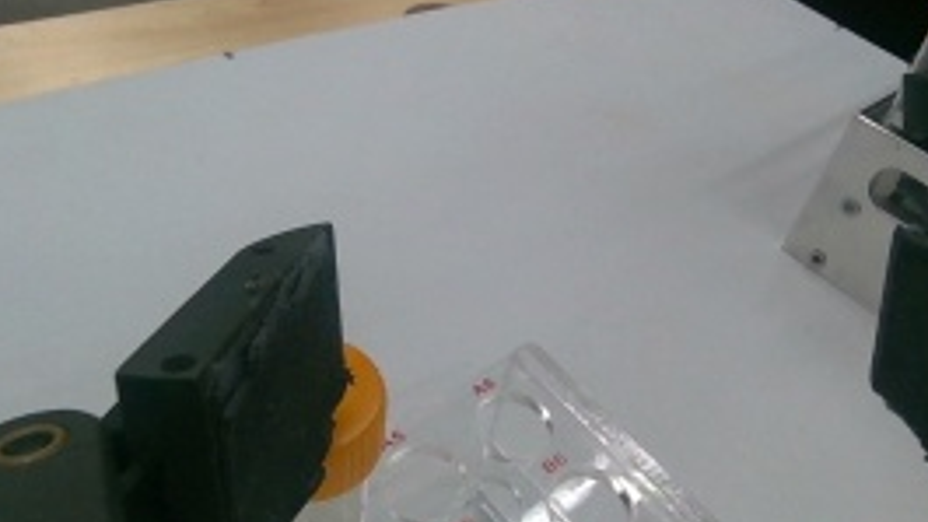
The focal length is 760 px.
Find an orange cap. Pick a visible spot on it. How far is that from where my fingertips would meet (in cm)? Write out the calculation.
Where the fingertips would meet: at (599, 276), depth: about 11.2 cm
Orange cap: at (358, 432), depth: about 8.9 cm
Ahead = object depth - fingertip depth = 8.9 - 11.2 = -2.3 cm
Right of the fingertips: about -3.0 cm
Down from the fingertips: about 1.8 cm
Total distance = sqrt(ahead^2 + right^2 + down^2) = sqrt((-2.3)^2 + (-3.0)^2 + 1.8^2) = 4.2 cm
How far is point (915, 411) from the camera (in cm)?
9.5
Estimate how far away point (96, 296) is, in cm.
25.7
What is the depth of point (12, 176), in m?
0.290
